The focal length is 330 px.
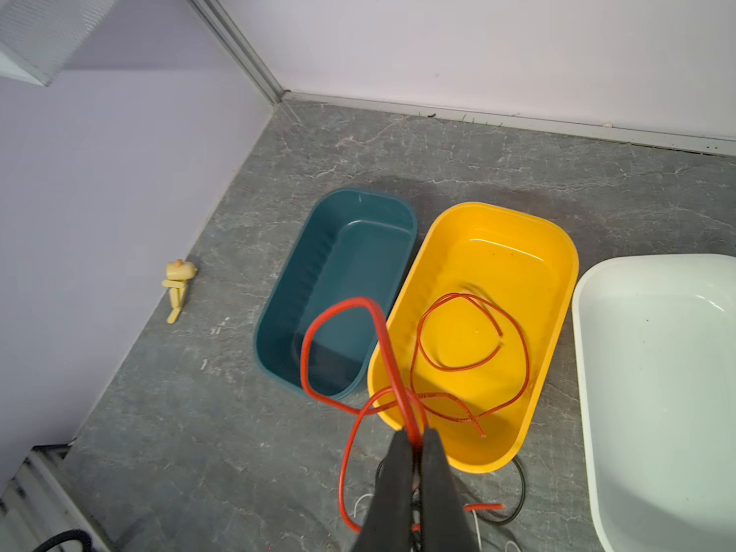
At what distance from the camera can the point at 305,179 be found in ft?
1.95

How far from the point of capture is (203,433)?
0.50 metres

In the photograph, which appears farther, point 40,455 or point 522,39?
point 40,455

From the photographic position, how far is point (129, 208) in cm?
61.2

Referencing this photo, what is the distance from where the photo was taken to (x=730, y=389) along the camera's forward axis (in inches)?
10.38

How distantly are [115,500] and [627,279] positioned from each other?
2.337ft

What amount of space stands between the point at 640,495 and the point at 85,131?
0.81m

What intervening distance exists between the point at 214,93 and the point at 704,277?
0.79 m

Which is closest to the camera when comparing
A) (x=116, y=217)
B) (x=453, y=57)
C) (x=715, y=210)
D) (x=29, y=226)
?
(x=715, y=210)

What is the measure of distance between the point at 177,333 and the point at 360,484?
15.32 inches

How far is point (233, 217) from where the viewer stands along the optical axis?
2.099ft

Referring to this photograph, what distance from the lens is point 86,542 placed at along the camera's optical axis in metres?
0.51

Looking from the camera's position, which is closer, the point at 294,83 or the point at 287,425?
the point at 287,425

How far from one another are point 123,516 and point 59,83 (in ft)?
1.84

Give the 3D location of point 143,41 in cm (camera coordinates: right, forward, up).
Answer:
(-35.1, 56.2, 34.9)

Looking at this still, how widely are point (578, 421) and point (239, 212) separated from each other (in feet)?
1.98

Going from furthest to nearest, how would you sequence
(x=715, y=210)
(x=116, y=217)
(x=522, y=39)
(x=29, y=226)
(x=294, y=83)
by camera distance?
(x=294, y=83), (x=116, y=217), (x=29, y=226), (x=522, y=39), (x=715, y=210)

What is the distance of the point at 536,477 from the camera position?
0.31m

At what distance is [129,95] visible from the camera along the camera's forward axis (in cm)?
57.1

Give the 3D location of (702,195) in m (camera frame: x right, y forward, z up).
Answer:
(0.379, 0.320, 0.084)

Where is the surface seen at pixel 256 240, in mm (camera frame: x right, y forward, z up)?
(-184, 592, 58)

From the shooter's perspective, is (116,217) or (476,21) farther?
(116,217)

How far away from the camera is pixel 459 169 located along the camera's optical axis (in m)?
0.47
